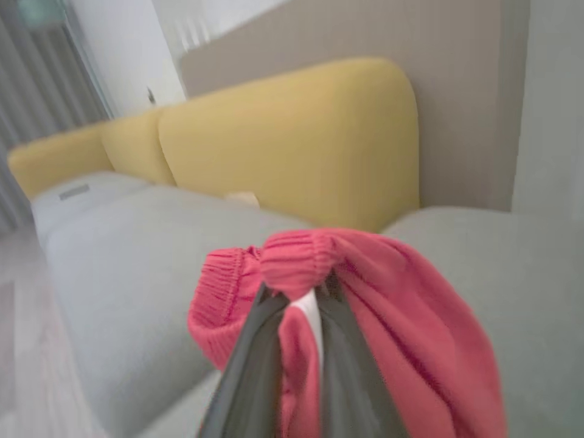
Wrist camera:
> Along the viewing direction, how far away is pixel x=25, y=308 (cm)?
~138.6 cm
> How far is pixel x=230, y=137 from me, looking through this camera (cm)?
~94.5 cm
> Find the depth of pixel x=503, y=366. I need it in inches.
~10.9 in
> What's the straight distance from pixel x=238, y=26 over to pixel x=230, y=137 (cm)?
~52.6 cm
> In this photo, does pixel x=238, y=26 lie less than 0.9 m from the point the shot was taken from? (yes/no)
no
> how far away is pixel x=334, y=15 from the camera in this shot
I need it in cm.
~85.8 cm
